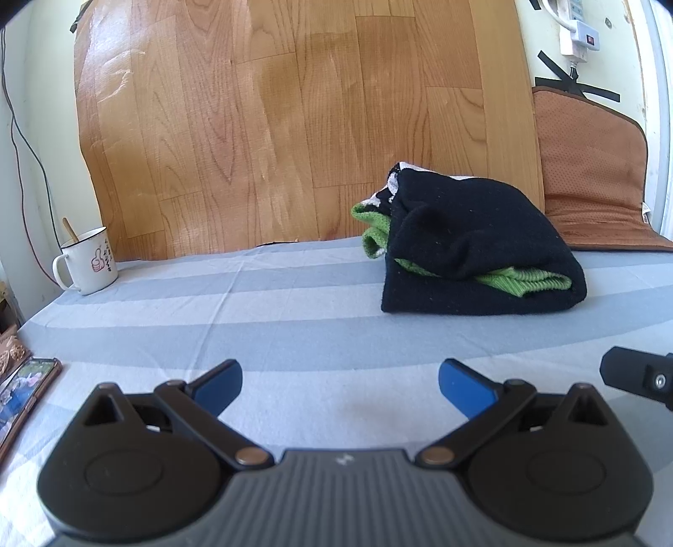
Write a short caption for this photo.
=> Gripper facing folded fabric on a striped cloth
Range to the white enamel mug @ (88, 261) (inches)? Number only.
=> 13.6
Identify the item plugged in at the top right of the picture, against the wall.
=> a white power plug or adapter
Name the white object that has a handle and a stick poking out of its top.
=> a mug
